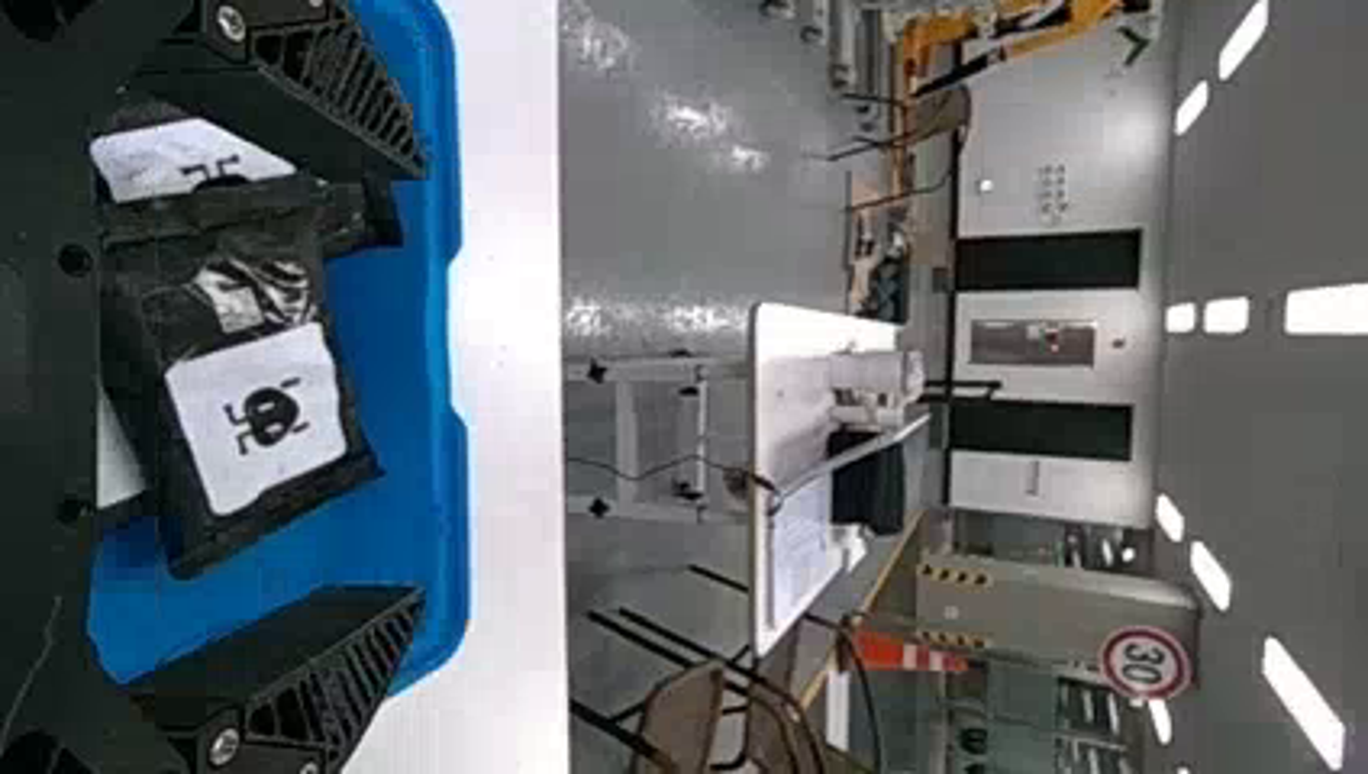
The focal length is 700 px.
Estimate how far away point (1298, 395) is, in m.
4.412
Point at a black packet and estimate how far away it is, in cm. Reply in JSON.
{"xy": [224, 378], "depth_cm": 26.5}
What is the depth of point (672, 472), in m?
2.392
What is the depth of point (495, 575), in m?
0.495
